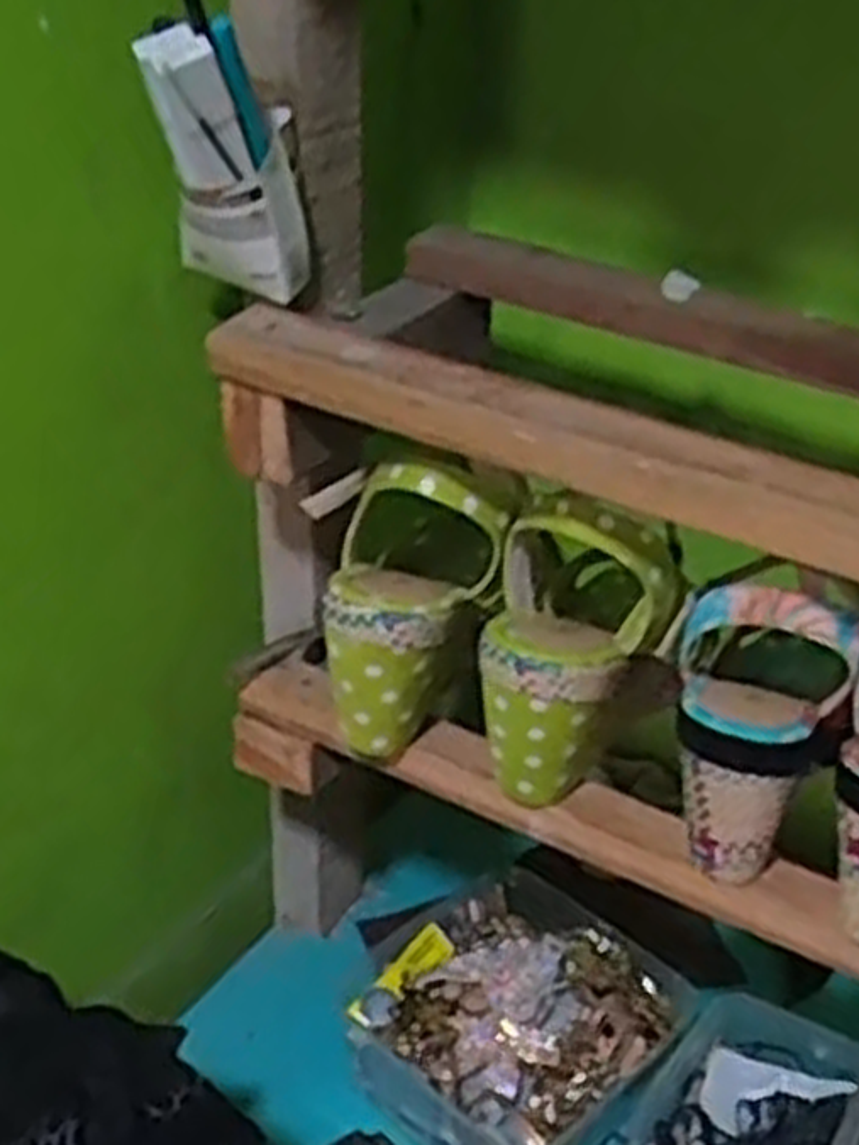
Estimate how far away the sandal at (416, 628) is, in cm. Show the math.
Endpoints: (459, 465), (352, 754)
True size ≈ 14.5 cm
Apparent size = √((459 − 352)² + (754 − 465)²) = 308 px
Focal length ≈ 1360 px
Distance from the camera = focal length × true size / apparent size = 1360 × 14.5 / 308 = 64.0 cm
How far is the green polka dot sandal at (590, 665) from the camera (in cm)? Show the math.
Endpoints: (611, 506), (531, 806)
True size ≈ 14.2 cm
Apparent size = √((611 − 531)² + (806 − 506)²) = 310 px
Distance from the camera = focal length × true size / apparent size = 1360 × 14.2 / 310 = 62.3 cm
